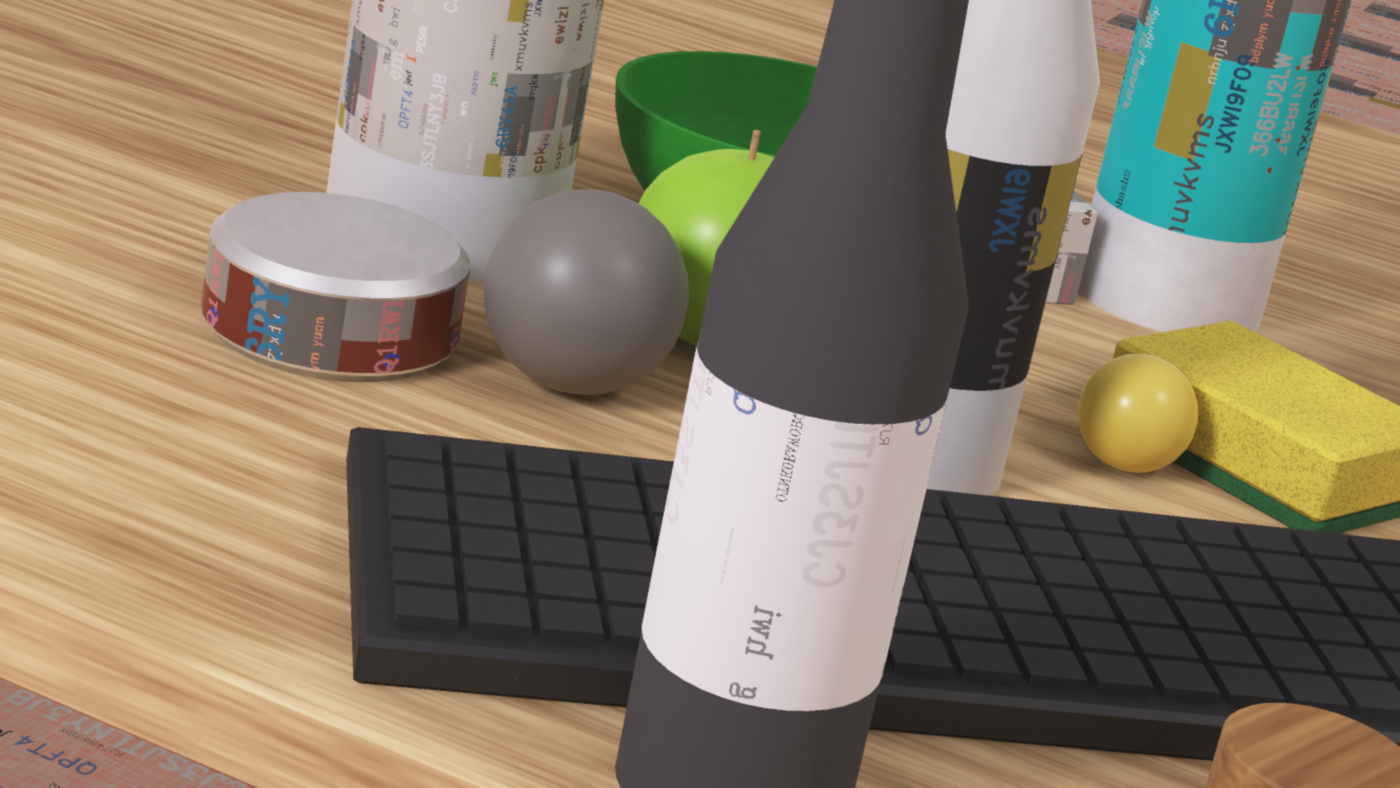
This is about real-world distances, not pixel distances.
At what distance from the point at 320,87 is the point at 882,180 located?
0.58 metres

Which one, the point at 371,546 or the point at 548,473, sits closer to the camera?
the point at 371,546

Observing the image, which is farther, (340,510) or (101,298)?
(101,298)

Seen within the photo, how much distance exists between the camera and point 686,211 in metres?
0.92

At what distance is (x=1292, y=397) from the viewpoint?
92.3cm

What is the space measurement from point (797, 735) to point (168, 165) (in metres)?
0.47

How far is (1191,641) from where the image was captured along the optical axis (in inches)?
30.54

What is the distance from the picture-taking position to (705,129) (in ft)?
3.60

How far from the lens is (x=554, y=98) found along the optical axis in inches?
37.56

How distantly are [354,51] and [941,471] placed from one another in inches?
10.37

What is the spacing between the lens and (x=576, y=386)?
34.40 inches

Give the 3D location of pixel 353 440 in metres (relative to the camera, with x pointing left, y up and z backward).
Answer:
(0.102, -0.014, -0.801)

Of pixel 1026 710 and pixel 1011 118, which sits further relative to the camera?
pixel 1011 118

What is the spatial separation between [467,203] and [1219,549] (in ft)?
0.96

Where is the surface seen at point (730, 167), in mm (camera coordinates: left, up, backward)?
(-10, 77, -925)

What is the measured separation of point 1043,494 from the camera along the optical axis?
0.89m

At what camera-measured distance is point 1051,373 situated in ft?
3.25
